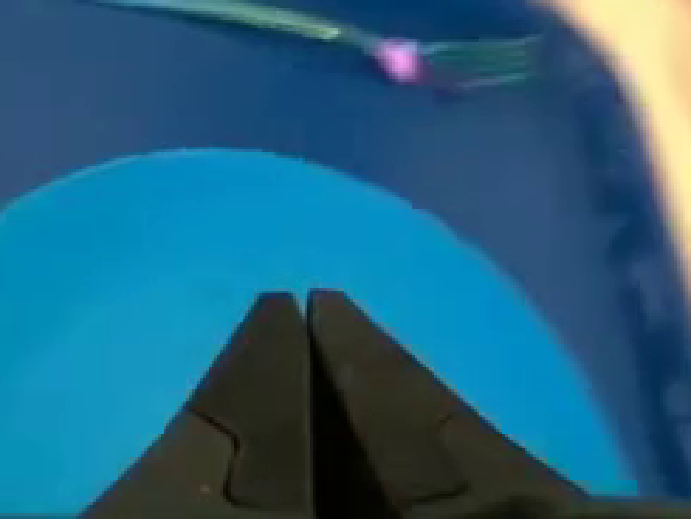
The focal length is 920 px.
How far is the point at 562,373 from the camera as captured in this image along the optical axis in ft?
1.083

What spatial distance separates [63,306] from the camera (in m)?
0.278

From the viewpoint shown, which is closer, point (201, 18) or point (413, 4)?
point (201, 18)

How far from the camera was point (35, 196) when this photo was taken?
27.5cm

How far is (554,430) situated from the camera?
0.322 metres

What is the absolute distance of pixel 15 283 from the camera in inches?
10.53

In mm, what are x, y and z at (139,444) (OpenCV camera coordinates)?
(-63, 56, 275)

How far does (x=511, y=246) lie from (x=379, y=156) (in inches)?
2.54

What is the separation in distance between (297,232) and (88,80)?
0.100 metres

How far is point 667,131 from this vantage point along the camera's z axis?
46.7 cm

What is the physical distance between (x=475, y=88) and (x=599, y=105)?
2.30 inches

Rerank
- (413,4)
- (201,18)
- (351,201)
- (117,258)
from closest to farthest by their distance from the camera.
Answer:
1. (117,258)
2. (351,201)
3. (201,18)
4. (413,4)

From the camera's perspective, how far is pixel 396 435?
7.2 centimetres

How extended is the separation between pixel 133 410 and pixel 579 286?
196 millimetres

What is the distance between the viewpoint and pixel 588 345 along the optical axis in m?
0.376

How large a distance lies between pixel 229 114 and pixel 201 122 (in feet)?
0.045

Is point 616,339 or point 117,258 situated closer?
point 117,258

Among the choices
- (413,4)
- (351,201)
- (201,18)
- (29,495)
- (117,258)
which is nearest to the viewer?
(29,495)

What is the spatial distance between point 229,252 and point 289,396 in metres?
0.236

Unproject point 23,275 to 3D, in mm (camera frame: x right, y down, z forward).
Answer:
(-99, 5, 270)

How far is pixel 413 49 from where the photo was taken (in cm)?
40.9

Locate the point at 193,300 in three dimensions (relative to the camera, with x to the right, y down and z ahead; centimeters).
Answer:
(-5.2, 1.4, 30.3)
